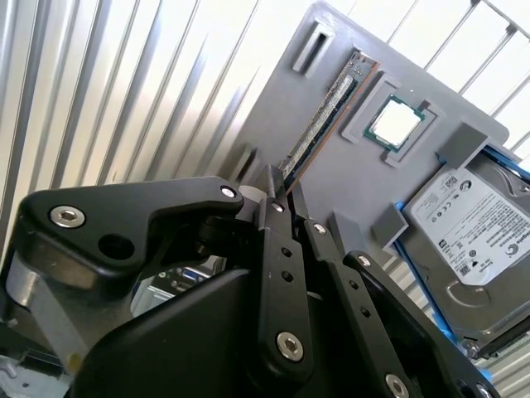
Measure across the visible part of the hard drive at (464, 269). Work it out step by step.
Real size ≈ 13.7 cm
Opposite edges: (464, 167), (464, 347)
Size in pixels = 347 − 167 = 180 px
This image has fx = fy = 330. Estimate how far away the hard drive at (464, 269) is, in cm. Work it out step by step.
Depth = focal length × real size ÷ size in pixels = 330 × 13.7 ÷ 180 = 25.1 cm
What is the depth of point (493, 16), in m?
0.245
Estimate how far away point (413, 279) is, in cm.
37.3
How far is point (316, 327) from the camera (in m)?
0.080
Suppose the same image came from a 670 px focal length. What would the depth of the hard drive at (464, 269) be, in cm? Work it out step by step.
Depth = focal length × real size ÷ size in pixels = 670 × 13.7 ÷ 180 = 51.0 cm
